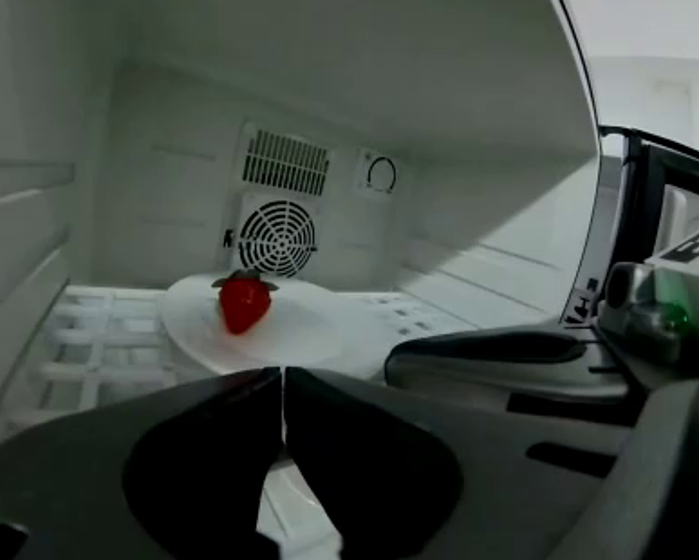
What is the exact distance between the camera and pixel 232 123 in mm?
180

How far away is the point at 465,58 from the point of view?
0.115m

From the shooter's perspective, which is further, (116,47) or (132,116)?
(132,116)

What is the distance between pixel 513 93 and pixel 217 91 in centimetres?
20.8

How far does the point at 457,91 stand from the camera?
151 millimetres

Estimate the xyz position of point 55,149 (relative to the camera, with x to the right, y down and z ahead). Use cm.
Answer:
(-13.7, -5.9, 7.2)

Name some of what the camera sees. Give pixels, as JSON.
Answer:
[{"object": "white wire shelf", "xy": [114, 338]}, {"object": "white plate", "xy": [306, 329]}]

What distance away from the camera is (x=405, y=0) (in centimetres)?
8.0

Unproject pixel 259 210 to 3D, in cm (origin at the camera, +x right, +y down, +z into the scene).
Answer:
(-7.5, -5.9, 21.6)

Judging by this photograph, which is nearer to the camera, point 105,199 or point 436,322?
point 105,199

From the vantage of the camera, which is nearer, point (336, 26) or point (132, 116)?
point (336, 26)

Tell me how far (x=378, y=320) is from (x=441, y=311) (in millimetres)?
101

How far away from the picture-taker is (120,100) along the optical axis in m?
0.120

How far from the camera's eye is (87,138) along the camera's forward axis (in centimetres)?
10.8

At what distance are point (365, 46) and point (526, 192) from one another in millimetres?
203

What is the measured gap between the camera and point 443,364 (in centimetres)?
12.8

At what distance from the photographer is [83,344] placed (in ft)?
0.325

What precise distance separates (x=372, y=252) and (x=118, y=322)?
0.900 feet
